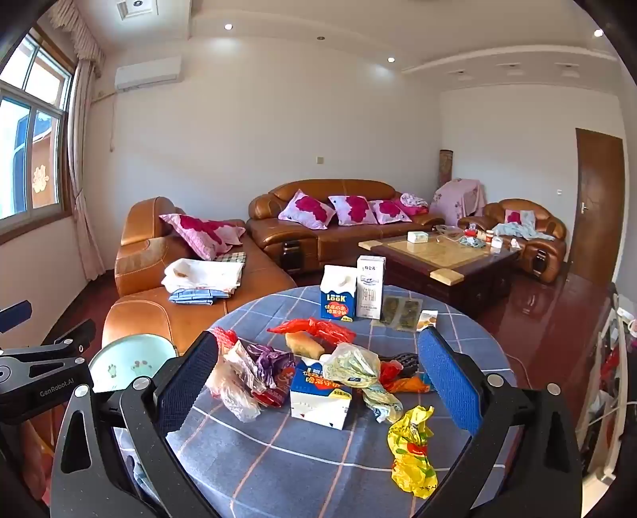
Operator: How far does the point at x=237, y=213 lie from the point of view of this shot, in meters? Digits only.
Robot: 2.67
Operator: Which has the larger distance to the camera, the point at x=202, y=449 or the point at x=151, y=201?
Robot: point at x=151, y=201
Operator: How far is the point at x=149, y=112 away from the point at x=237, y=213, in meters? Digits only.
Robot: 1.63
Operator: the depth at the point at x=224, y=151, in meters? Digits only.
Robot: 2.39
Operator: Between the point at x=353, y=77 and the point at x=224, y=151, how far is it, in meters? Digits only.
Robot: 2.14
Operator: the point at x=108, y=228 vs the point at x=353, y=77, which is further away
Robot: point at x=353, y=77
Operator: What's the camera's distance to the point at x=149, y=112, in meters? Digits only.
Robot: 1.84
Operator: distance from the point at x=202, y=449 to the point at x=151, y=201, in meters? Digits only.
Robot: 1.78
